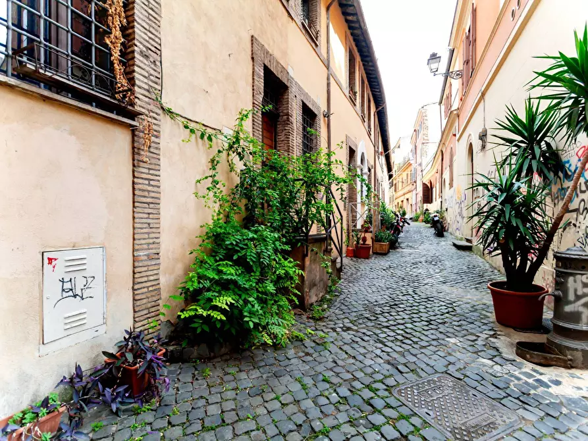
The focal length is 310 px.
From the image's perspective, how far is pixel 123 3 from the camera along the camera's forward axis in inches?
120

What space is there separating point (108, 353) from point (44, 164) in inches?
60.6

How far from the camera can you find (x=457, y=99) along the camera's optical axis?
46.6ft

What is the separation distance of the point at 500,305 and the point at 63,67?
5.56 metres

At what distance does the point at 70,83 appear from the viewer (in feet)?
7.93

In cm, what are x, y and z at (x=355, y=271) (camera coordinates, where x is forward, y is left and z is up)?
(779, -156, -130)

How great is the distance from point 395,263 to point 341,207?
2.35 metres

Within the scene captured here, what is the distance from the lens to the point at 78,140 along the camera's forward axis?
2527mm

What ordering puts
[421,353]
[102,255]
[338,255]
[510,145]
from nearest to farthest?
[102,255], [421,353], [510,145], [338,255]

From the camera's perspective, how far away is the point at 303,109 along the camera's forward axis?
25.2 feet

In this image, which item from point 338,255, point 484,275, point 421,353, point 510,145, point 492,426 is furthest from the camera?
point 338,255

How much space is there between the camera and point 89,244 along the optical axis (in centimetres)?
260

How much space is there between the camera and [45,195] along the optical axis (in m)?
2.30

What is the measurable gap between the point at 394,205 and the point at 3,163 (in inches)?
1954

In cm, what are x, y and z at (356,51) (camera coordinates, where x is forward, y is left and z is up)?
(1211, -247, 671)

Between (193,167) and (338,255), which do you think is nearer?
(193,167)

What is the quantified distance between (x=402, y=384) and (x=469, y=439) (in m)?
0.73

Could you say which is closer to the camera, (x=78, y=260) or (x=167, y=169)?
(x=78, y=260)

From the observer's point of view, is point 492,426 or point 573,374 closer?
point 492,426

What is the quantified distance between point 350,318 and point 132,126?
3716 millimetres

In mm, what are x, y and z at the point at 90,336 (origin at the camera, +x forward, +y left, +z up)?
(2590, 1721, -983)

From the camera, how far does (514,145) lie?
439 centimetres

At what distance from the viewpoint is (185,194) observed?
3670 mm
